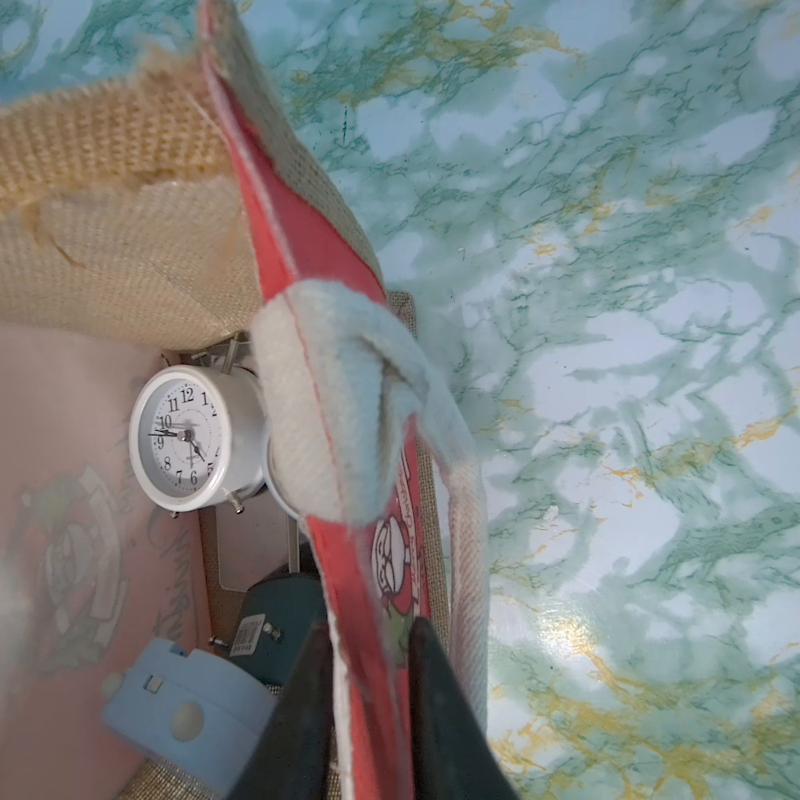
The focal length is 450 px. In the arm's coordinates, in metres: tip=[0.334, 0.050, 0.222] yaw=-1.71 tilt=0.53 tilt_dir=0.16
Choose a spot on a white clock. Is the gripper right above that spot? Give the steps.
White clock: at (195, 440)
Spot straight below the gripper: (355, 647)
Offset right in the picture ≈ -0.127 m
Offset up in the picture ≈ 0.030 m
Picture right, in the arm's axes = (cos(yaw), sin(yaw)) = (cos(-1.71), sin(-1.71)) = (-0.139, -0.990)
Picture up, in the arm's axes = (-sin(yaw), cos(yaw)) = (0.990, -0.139)
Move = offset right × picture right + offset up × picture up = -0.127 × (-0.139, -0.990) + 0.030 × (0.990, -0.139) = (0.047, 0.122) m
Target = tip + move = (0.334, 0.050) + (0.047, 0.122) = (0.381, 0.172) m
Length of the move = √(0.047² + 0.122²) = 0.131 m
Lined up (within 0.02 m)? 0.131 ≥ 0.02, so no
